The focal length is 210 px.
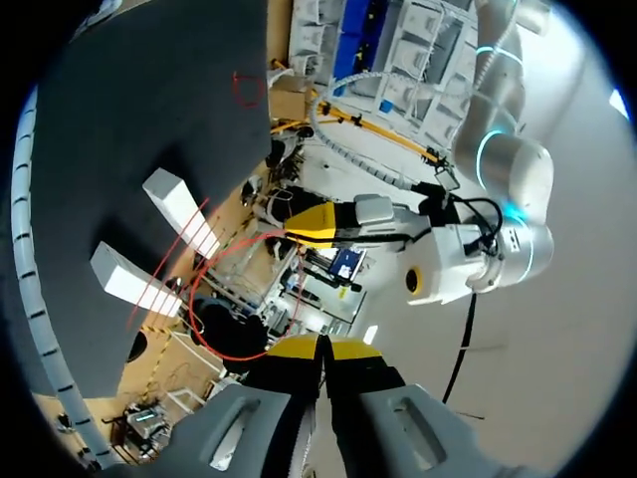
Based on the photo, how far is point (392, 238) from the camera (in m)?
0.209

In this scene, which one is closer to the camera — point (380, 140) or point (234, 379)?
point (380, 140)

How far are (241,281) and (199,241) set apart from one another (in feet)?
9.335

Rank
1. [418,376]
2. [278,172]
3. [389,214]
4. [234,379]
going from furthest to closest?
[234,379] → [278,172] → [418,376] → [389,214]

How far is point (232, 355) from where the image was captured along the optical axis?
1.366 metres

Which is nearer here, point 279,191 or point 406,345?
point 279,191

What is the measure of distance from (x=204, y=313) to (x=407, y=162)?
8.628ft

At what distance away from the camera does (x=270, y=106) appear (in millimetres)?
1298

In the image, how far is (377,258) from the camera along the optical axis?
444.7 cm

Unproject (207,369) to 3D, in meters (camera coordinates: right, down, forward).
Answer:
(-2.102, 2.275, 2.851)

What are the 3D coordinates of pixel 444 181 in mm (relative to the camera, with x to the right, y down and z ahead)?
(1034, -533, 1537)

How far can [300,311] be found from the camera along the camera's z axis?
19.154ft

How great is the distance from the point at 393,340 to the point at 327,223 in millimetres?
3666

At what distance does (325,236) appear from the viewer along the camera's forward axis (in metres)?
0.190

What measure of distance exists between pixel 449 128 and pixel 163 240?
1892 mm

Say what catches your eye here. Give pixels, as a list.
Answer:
- curved red strand [191,303]

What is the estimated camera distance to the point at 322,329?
5.694 meters

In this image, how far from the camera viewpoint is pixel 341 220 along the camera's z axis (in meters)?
0.179
